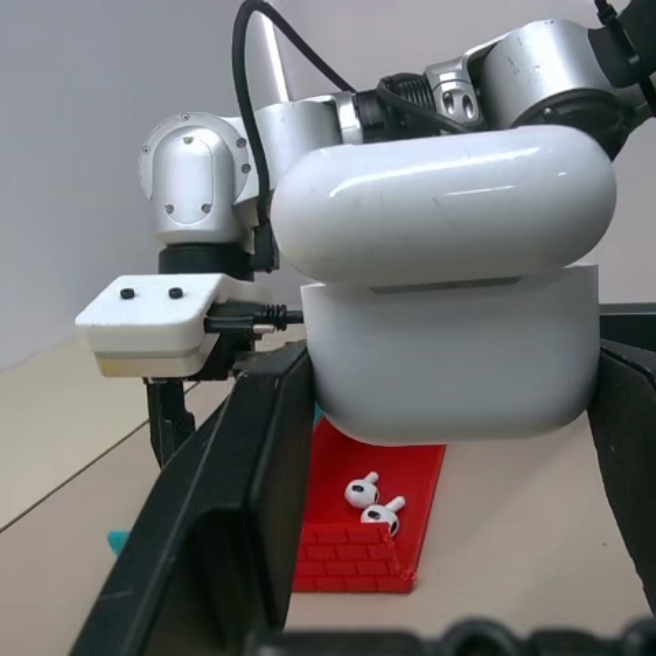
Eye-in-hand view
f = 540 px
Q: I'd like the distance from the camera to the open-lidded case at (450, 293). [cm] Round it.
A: The z-distance from the camera to the open-lidded case at (450, 293) is 8 centimetres.
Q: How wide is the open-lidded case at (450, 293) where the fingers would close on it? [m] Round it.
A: From the image, the width of the open-lidded case at (450, 293) is estimated at 0.05 metres.
